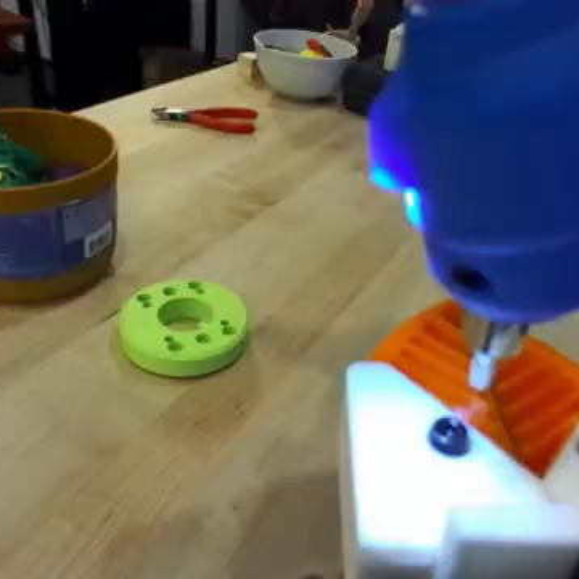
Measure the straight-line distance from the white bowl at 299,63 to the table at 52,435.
approximately 625 millimeters
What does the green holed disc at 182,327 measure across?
approximately 87 millimeters
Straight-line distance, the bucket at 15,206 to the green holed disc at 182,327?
approximately 132 millimeters
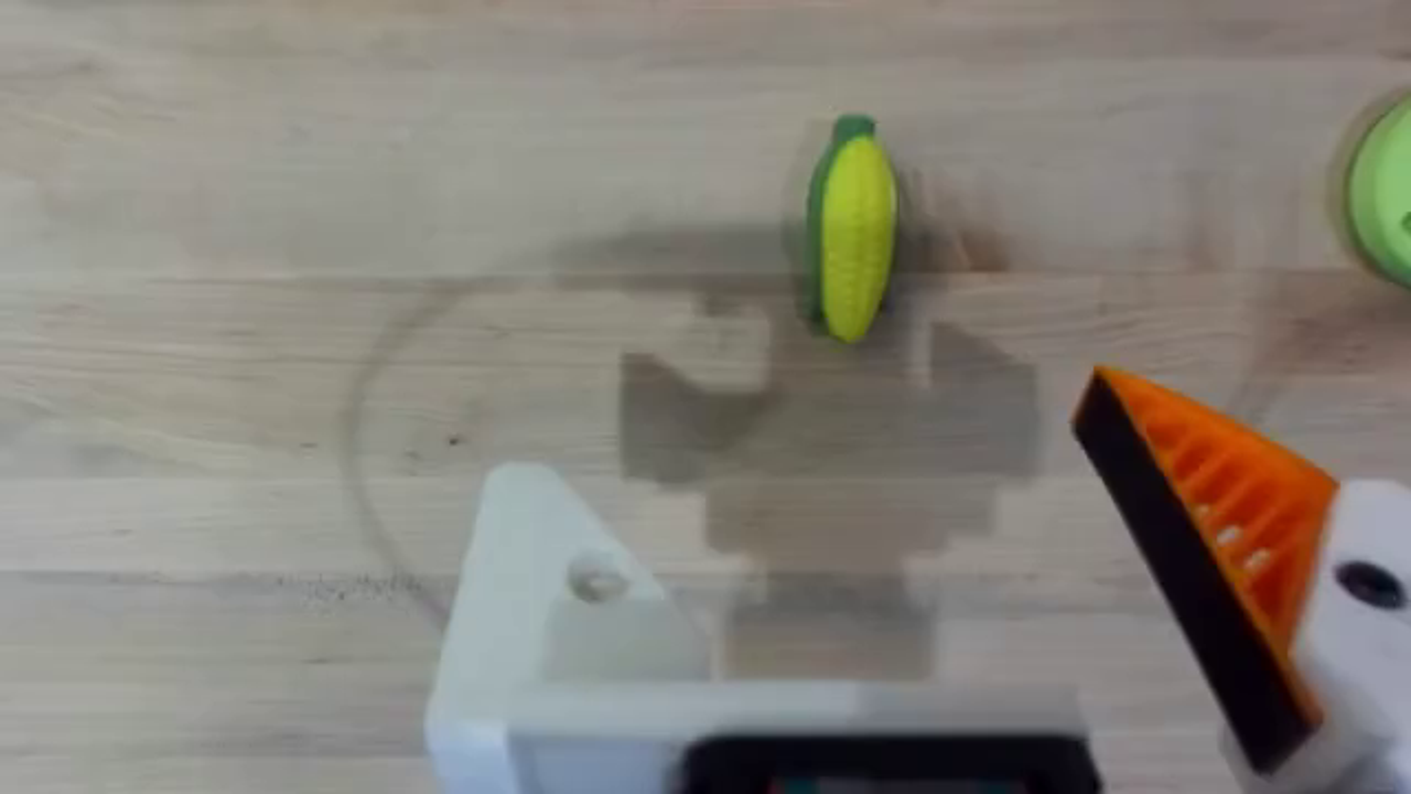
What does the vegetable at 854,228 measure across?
approximately 39 millimeters
